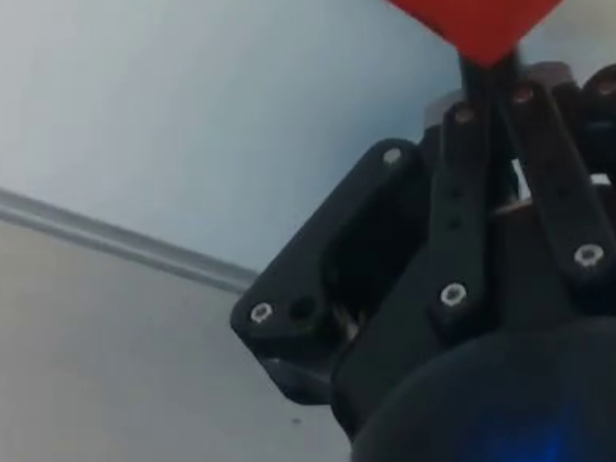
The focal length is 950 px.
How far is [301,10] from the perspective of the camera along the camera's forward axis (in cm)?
29.3

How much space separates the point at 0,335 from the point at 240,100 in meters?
0.200

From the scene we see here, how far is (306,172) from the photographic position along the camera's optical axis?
34.5 cm

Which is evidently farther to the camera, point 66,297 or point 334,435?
point 334,435

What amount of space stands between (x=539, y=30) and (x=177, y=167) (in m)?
0.140

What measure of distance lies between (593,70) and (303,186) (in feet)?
0.370

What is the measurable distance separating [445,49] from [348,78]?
0.033 meters

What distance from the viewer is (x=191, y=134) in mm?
339

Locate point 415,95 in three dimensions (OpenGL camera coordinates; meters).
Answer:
(0.035, 0.044, -0.311)

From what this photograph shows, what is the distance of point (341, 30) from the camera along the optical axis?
0.972ft

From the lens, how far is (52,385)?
484 millimetres

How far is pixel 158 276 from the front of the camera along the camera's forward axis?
0.410 m

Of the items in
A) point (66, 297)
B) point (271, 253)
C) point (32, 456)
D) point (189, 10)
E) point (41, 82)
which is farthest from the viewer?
point (32, 456)

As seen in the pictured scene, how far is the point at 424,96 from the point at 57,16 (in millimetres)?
119

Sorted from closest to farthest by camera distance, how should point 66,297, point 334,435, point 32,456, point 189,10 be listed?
1. point 189,10
2. point 66,297
3. point 334,435
4. point 32,456

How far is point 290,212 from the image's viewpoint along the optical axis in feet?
1.186

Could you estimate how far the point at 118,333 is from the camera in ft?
1.457

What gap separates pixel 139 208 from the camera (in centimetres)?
37.1

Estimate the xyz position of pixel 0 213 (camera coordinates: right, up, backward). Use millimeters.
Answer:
(-115, 7, -374)

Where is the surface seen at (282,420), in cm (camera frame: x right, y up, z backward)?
(-1.2, -9.4, -48.4)

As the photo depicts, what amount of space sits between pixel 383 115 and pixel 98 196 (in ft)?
0.385

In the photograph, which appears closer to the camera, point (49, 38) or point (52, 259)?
point (49, 38)

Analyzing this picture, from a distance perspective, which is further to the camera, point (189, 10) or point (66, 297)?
point (66, 297)
